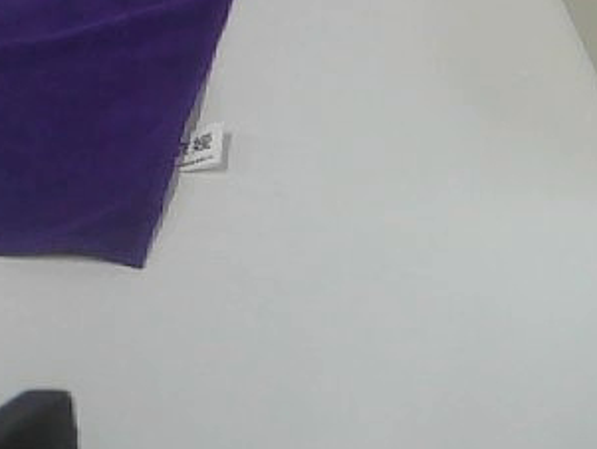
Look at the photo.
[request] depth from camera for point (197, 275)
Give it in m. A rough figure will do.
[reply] 0.41 m.
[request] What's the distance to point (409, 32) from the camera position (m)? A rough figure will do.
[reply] That's 0.49 m.
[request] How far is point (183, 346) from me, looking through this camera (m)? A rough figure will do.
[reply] 0.39 m.
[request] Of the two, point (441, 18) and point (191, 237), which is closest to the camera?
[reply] Should be point (191, 237).
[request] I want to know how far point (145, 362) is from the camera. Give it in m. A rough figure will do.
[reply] 0.38 m, roughly.
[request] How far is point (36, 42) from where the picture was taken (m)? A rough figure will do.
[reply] Roughly 0.49 m.
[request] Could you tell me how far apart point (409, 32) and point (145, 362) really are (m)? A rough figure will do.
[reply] About 0.21 m, straight-line.
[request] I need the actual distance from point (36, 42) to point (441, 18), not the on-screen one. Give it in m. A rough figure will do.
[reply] That's roughly 0.20 m.
